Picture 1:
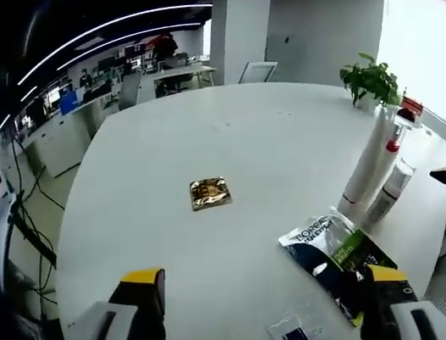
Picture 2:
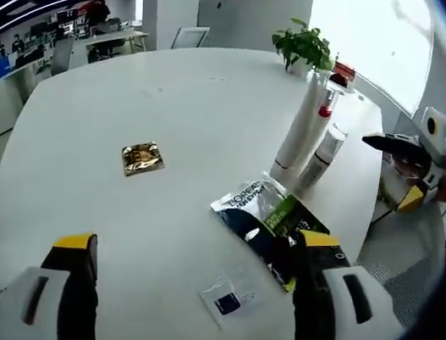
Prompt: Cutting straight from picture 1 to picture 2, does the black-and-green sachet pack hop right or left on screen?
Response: left

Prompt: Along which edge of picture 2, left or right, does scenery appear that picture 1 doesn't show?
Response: right

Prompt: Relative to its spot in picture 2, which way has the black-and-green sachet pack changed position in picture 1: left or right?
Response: right

